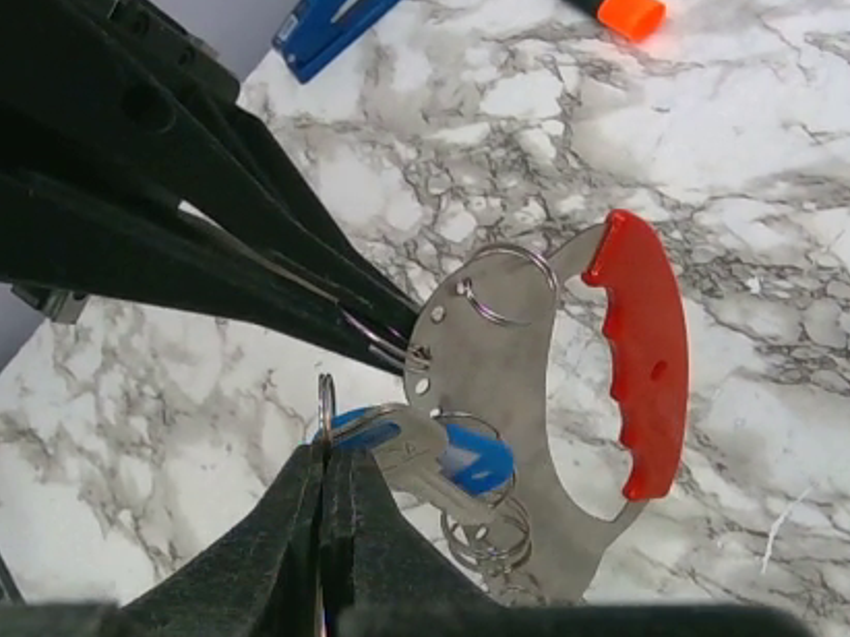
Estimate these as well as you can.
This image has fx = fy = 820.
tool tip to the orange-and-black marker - 42.5 centimeters.
